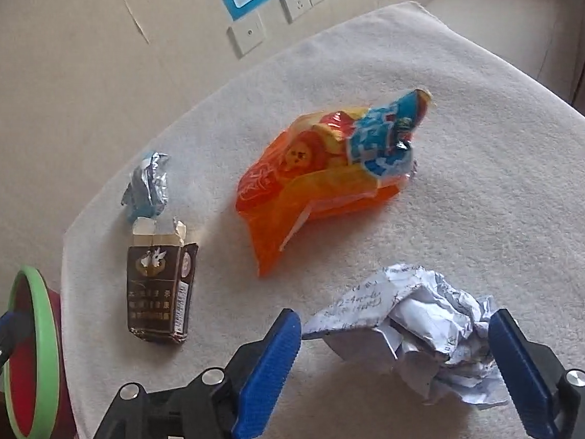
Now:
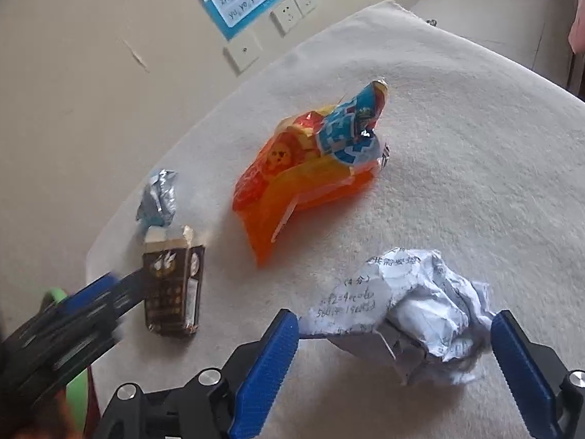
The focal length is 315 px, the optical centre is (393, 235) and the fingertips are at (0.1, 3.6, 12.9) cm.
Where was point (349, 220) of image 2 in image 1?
[367, 236]
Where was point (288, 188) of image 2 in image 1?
[307, 194]
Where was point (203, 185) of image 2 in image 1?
[199, 174]
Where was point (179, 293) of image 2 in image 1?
[168, 296]
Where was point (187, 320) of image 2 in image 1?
[175, 327]
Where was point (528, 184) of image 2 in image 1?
[556, 217]
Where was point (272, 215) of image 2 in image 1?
[283, 222]
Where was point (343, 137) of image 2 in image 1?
[376, 146]
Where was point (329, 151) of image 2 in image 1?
[358, 160]
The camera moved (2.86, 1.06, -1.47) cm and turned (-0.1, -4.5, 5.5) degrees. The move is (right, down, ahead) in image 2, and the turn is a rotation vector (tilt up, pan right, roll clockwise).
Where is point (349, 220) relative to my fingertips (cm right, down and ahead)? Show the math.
In image 1: (367, 236)
Lens distortion: small
Without the rotation = (367, 236) rotated by (0.1, 4.5, -5.5) degrees = (392, 237)
Shift in x = 392 − 349 = 43 px
Pixels from centre = 392 − 393 = -1 px
Depth = (focal length × move right − pixels from centre × move ahead) ÷ shift = (315 × 2.86 − (-1) × (-1.47)) ÷ 43 = (900.9 − 1.47) ÷ 43 = 899.43 ÷ 43 = 20.9 cm
Right of the camera = (x − centre x) × depth ÷ focal length = (349 − 393) × 20.9 ÷ 315 = -2.9 cm
Down from the camera = (y − centre y) × depth ÷ focal length = (220 − 235) × 20.9 ÷ 315 = -1.0 cm
From the fingertips = (right, down, depth) − fingertips = (-2.9, -1.0, 20.9) − (0.1, 3.6, 12.9) = (-3.0, -4.6, 8.0) cm
Would closing now pinch that exact spot? no
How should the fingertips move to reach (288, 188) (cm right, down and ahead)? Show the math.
In image 1: (307, 194)
Lens distortion: small
Without the rotation = (307, 194) rotated by (0.1, 4.5, -5.5) degrees = (330, 201)
Shift in x = 330 − 288 = 42 px
Pixels from centre = 330 − 393 = -63 px
Depth = (focal length × move right − pixels from centre × move ahead) ÷ shift = (315 × 2.86 − (-63) × (-1.47)) ÷ 42 = (900.9 − 92.61) ÷ 42 = 808.29 ÷ 42 = 19.2 cm
Right of the camera ≈ -6.7 cm
Down from the camera ≈ -3.0 cm
From the fingertips = (right, down, depth) − fingertips = (-6.7, -3.0, 19.2) − (0.1, 3.6, 12.9) = (-6.8, -6.6, 6.3) cm
Would closing now pinch that exact spot? no
